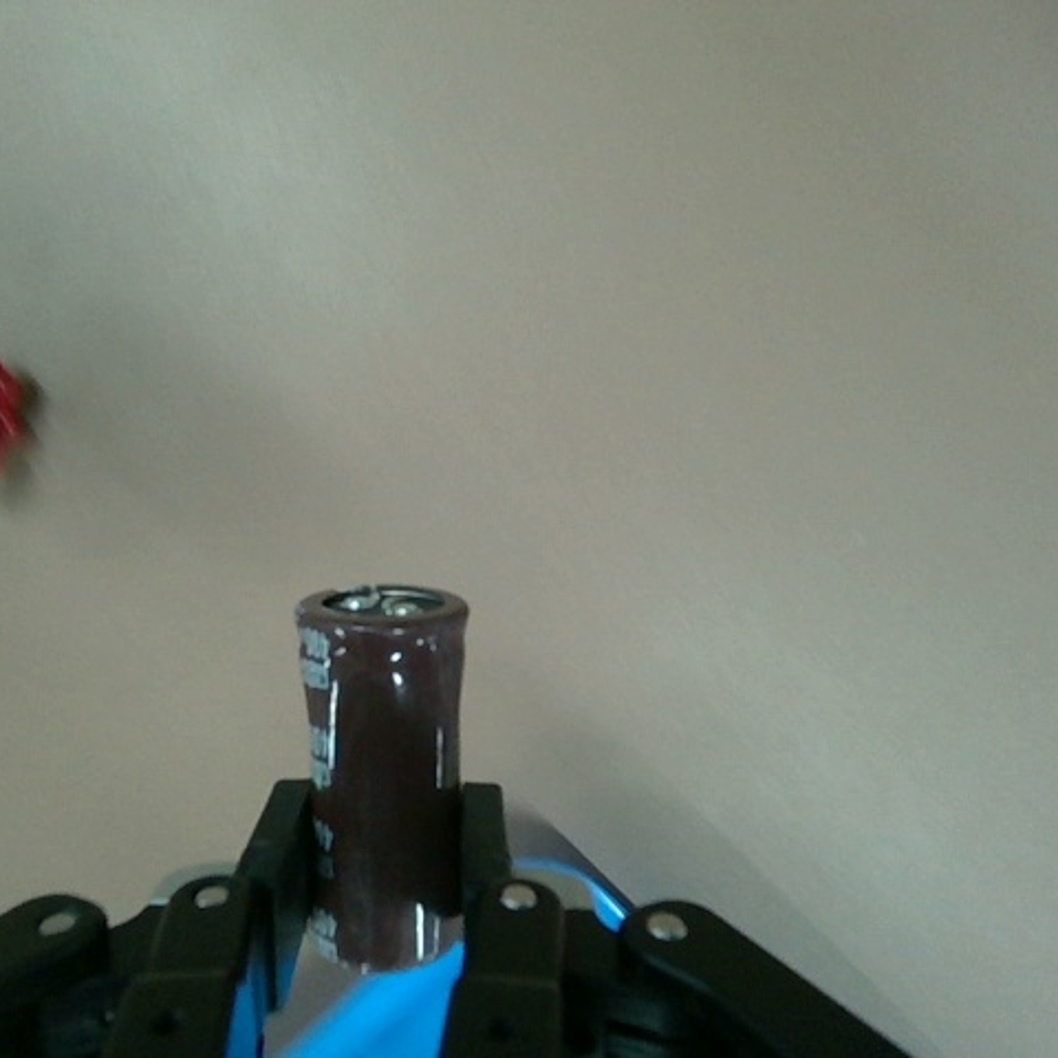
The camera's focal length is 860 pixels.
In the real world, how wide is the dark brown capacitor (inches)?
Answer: The dark brown capacitor: about 1.0 inches.
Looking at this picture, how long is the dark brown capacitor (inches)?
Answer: 2.6 inches end to end.
